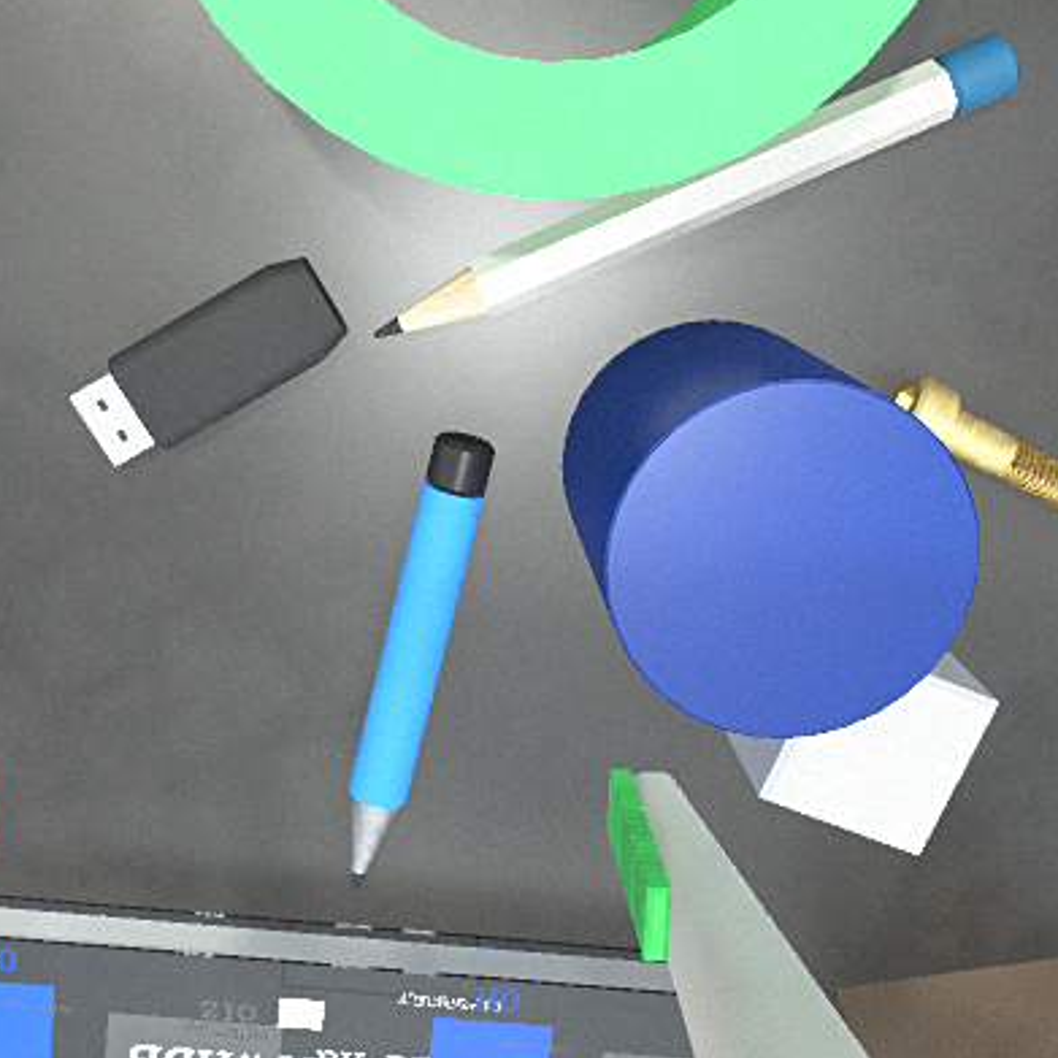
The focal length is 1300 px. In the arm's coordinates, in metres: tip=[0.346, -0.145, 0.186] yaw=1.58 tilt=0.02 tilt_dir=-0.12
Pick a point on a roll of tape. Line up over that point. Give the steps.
Roll of tape: pixel (596, 125)
Spot straight below the gripper: (358, 481)
Offset right in the picture ≈ 0.034 m
Offset up in the picture ≈ 0.063 m
Picture right, in the arm's axes = (cos(yaw), sin(yaw)) = (cos(1.58), sin(1.58)) = (-0.009, 1.000)
Picture up, in the arm's axes = (-sin(yaw), cos(yaw)) = (-1.000, -0.009)
Move = offset right × picture right + offset up × picture up = 0.034 × (-0.009, 1.000) + 0.063 × (-1.000, -0.009) = (-0.063, 0.033) m
Goal = tip + move = (0.346, -0.145) + (-0.063, 0.033) = (0.283, -0.112) m
Length of the move = √((-0.063)² + 0.033²) = 0.071 m
Lined up before the move (within 0.02 m)? 0.071 ≥ 0.02, so no
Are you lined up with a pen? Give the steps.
Pen: pixel (415, 639)
Spot straight below the gripper: (358, 481)
Offset right in the picture ≈ 0.011 m
Offset up in the picture ≈ -0.025 m
Picture right, in the arm's axes = (cos(yaw), sin(yaw)) = (cos(1.58), sin(1.58)) = (-0.009, 1.000)
Picture up, in the arm's axes = (-sin(yaw), cos(yaw)) = (-1.000, -0.009)
Move = offset right × picture right + offset up × picture up = 0.011 × (-0.009, 1.000) + (-0.025) × (-1.000, -0.009) = (0.025, 0.011) m
Goal = tip + move = (0.346, -0.145) + (0.025, 0.011) = (0.371, -0.134) m
Length of the move = √(0.025² + 0.011²) = 0.027 m
Lined up (within 0.02 m)? 0.027 ≥ 0.02, so no
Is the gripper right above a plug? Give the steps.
Plug: pixel (212, 361)
Spot straight below the gripper: (358, 481)
Offset right in the picture ≈ -0.024 m
Offset up in the picture ≈ 0.024 m
Picture right, in the arm's axes = (cos(yaw), sin(yaw)) = (cos(1.58), sin(1.58)) = (-0.009, 1.000)
Picture up, in the arm's axes = (-sin(yaw), cos(yaw)) = (-1.000, -0.009)
Move = offset right × picture right + offset up × picture up = -0.024 × (-0.009, 1.000) + 0.024 × (-1.000, -0.009) = (-0.024, -0.024) m
Goal = tip + move = (0.346, -0.145) + (-0.024, -0.024) = (0.322, -0.169) m
Length of the move = √((-0.024)² + (-0.024)²) = 0.034 m
Lined up (within 0.02 m)? 0.034 ≥ 0.02, so no
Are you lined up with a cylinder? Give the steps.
Cylinder: pixel (767, 529)
Spot straight below the gripper: (358, 481)
Offset right in the picture ≈ 0.058 m
Offset up in the picture ≈ 0.009 m (measured parallel to the ground, though from here the point appears below the landing spot)
Picture right, in the arm's axes = (cos(yaw), sin(yaw)) = (cos(1.58), sin(1.58)) = (-0.009, 1.000)
Picture up, in the arm's axes = (-sin(yaw), cos(yaw)) = (-1.000, -0.009)
Move = offset right × picture right + offset up × picture up = 0.058 × (-0.009, 1.000) + 0.009 × (-1.000, -0.009) = (-0.010, 0.058) m
Goal = tip + move = (0.346, -0.145) + (-0.010, 0.058) = (0.336, -0.087) m
Length of the move = √((-0.010)² + 0.058²) = 0.059 m
Lined up (within 0.02 m)? 0.059 ≥ 0.02, so no
